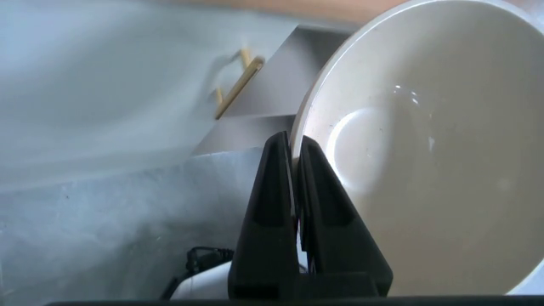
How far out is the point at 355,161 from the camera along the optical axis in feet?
0.530

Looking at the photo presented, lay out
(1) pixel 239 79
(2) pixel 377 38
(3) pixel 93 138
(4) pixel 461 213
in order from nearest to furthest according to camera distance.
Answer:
(2) pixel 377 38 < (4) pixel 461 213 < (1) pixel 239 79 < (3) pixel 93 138

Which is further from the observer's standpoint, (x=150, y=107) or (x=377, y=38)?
(x=150, y=107)

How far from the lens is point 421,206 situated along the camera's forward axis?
0.530 feet

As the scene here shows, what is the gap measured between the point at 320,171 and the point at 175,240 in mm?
846

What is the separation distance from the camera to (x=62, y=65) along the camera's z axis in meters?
0.199

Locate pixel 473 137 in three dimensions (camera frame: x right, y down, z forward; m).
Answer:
(0.115, -0.011, 0.154)

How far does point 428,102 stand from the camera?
0.157m

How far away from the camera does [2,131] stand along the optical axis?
286 millimetres

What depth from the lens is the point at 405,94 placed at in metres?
0.156

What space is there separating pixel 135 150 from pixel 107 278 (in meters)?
0.475

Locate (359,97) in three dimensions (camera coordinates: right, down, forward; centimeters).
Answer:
(4.9, -3.2, 15.0)

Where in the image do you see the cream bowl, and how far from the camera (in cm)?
(408, 153), 16.5 cm

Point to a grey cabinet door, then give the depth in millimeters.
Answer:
(127, 76), 244 millimeters

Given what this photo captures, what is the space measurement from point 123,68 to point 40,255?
28.31 inches

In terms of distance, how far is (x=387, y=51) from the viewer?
0.436 feet

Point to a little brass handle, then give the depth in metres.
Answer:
(239, 84), 0.305 metres

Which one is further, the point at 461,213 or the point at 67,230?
the point at 67,230

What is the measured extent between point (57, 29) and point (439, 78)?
221 millimetres

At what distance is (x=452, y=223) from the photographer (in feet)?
0.507
